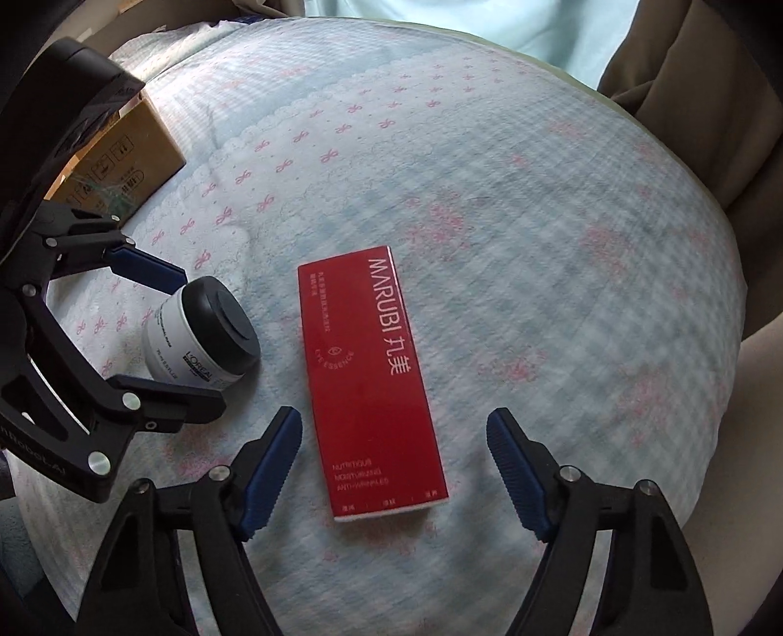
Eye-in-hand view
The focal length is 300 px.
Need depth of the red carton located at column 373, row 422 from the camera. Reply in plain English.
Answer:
Seen from the camera, the red carton located at column 373, row 422 lies at a depth of 9.8 centimetres.
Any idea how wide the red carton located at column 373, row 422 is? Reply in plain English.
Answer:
A grasp on the red carton located at column 373, row 422 requires a jaw opening of about 3.9 centimetres.
